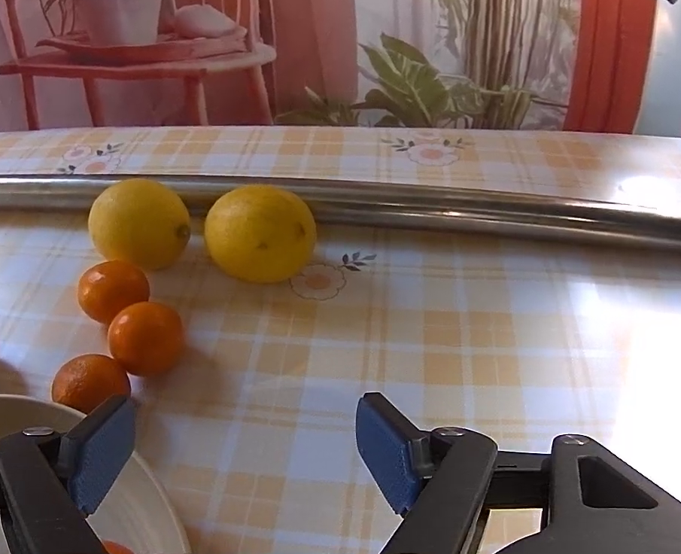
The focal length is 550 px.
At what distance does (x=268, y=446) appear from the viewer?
0.240 metres

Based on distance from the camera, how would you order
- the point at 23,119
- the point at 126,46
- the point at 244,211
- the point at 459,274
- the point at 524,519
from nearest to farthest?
the point at 524,519 < the point at 244,211 < the point at 459,274 < the point at 126,46 < the point at 23,119

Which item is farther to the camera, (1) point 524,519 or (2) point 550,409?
(2) point 550,409

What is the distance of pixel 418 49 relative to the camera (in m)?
0.671

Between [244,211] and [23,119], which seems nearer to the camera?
[244,211]

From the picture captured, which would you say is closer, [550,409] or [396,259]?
[550,409]

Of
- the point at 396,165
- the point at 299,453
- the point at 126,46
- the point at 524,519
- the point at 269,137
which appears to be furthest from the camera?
the point at 126,46

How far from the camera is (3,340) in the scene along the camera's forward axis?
28.1 centimetres

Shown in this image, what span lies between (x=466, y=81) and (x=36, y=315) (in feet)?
1.909

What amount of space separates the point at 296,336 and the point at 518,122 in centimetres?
53.4

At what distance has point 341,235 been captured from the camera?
1.140 feet

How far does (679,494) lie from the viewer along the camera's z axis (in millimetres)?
211

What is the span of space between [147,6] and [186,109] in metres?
0.165

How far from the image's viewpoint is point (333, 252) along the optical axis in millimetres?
337

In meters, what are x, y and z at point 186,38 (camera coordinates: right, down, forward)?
(-0.201, -0.326, 0.701)

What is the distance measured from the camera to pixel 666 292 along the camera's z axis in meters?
0.303

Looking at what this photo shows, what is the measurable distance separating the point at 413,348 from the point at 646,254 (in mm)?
176

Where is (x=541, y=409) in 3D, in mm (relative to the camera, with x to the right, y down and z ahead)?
(97, 62, 251)

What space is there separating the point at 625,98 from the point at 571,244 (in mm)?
434

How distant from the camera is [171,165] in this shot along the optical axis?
0.419 metres

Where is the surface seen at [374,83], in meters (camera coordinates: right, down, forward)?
(0.050, -0.254, 0.717)

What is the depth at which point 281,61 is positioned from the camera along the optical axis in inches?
28.20
